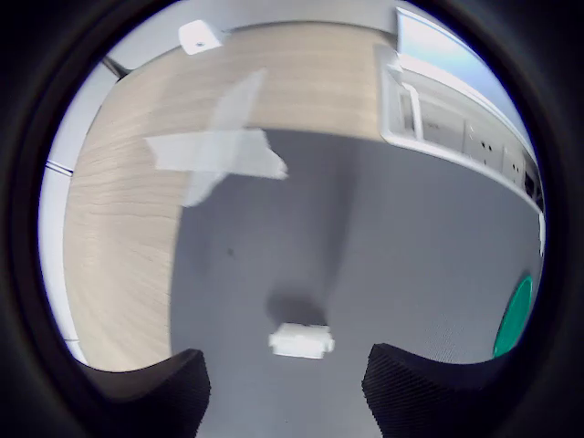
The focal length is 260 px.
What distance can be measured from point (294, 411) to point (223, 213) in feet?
0.452

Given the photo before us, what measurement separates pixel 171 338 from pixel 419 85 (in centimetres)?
27.4

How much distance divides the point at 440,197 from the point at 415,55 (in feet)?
0.433

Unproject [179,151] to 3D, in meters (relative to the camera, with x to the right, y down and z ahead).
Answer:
(-0.081, -0.052, 0.157)

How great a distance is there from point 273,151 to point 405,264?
9.7 centimetres

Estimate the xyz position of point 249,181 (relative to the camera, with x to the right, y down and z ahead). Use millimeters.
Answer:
(-25, -26, 144)

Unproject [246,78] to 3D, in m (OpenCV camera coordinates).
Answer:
(-0.036, -0.110, 0.157)

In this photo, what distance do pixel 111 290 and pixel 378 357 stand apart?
213mm

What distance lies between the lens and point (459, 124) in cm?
14.4

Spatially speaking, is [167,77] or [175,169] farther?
[167,77]

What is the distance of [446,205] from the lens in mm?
123

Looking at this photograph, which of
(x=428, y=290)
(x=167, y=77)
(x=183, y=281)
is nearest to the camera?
(x=428, y=290)

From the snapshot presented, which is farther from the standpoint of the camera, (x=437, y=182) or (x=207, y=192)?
(x=207, y=192)

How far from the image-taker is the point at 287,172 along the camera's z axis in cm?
14.1

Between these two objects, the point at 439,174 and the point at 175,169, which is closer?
the point at 439,174

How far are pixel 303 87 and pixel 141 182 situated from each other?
13.8 centimetres

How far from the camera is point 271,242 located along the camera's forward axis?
0.138m

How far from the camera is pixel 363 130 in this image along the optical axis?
13.8cm

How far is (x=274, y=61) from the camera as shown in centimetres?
15.5

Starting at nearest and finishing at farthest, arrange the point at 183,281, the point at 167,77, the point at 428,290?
the point at 428,290 → the point at 183,281 → the point at 167,77

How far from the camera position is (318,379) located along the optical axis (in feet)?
0.404

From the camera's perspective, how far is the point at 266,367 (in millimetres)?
129

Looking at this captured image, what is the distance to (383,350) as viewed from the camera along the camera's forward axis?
0.072 meters
